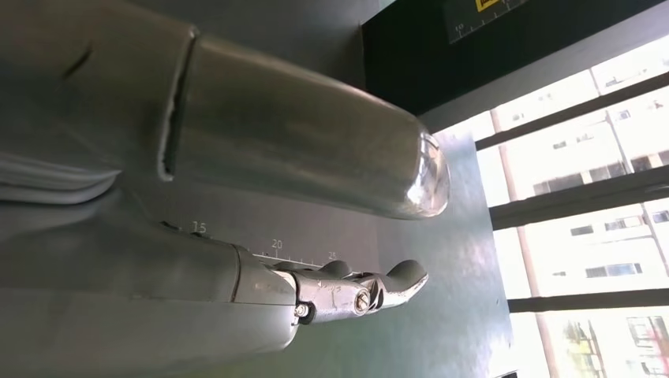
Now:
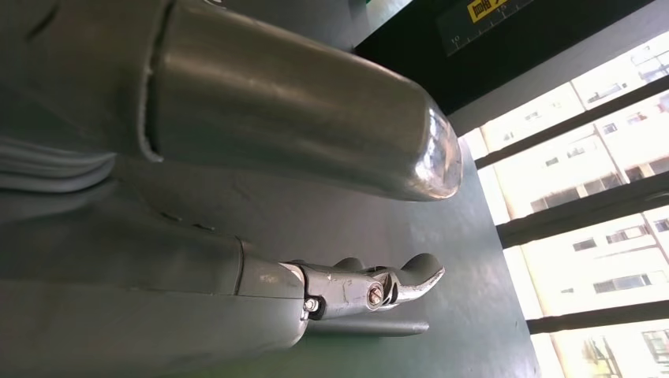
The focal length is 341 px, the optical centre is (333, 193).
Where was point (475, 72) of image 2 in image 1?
[473, 63]
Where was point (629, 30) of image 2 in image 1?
[623, 34]
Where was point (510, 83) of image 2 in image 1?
[505, 77]
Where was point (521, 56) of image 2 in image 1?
[518, 51]
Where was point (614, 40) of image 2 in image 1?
[609, 43]
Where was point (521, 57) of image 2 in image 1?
[519, 52]
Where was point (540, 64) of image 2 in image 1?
[536, 60]
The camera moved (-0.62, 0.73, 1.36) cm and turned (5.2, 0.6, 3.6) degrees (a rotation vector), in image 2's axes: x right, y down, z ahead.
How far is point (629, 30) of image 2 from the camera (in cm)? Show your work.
In image 1: (623, 34)
Lens distortion: small
Without the rotation = (623, 34) rotated by (-5.2, -0.6, -3.6) degrees = (597, 55)
Shift in x = 597 - 629 = -32 px
Pixels from centre = 597 - 333 = 264 px
Depth = (focal length * move right - pixels from centre * move ahead) / shift = (341 * (-0.62) - 264 * 1.36) / (-32) = (-211.42 - 359.04) / (-32) = -570.46 / (-32) = 17.8 cm
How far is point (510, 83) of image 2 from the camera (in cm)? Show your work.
In image 1: (505, 77)
Lens distortion: small
Without the rotation = (505, 77) rotated by (-5.2, -0.6, -3.6) degrees = (490, 101)
Shift in x = 490 - 510 = -20 px
Pixels from centre = 490 - 333 = 157 px
Depth = (focal length * move right - pixels from centre * move ahead) / shift = (341 * (-0.62) - 157 * 1.36) / (-20) = (-211.42 - 213.52) / (-20) = -424.94 / (-20) = 21.2 cm
